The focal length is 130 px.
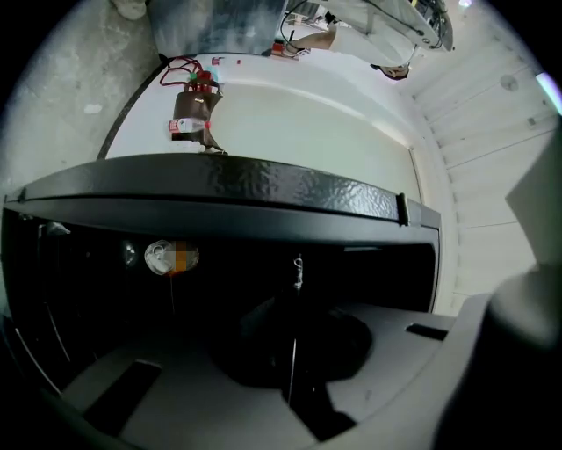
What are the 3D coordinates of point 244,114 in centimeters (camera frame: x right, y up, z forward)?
(-24.5, 69.7, 68.4)

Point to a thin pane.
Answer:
(295, 282)

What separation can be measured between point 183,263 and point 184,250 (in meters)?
0.022

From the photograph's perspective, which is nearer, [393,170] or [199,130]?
[199,130]

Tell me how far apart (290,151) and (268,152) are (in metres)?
0.137

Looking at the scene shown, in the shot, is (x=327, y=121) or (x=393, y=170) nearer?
(x=327, y=121)

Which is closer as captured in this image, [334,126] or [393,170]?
[334,126]

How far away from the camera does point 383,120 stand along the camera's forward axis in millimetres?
934

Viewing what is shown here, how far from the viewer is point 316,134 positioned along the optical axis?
32.15 inches

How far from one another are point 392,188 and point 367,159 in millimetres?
385

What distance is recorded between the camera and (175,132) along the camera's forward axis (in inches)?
17.29

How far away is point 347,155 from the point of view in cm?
87.6

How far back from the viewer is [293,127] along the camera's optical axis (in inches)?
30.34

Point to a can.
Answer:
(167, 257)

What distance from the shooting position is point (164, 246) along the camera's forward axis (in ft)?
0.558

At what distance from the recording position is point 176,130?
1.402 feet

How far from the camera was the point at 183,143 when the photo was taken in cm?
49.0

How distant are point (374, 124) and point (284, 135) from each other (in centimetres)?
106.8

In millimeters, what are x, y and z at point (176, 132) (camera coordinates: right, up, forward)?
(-489, 424, 439)
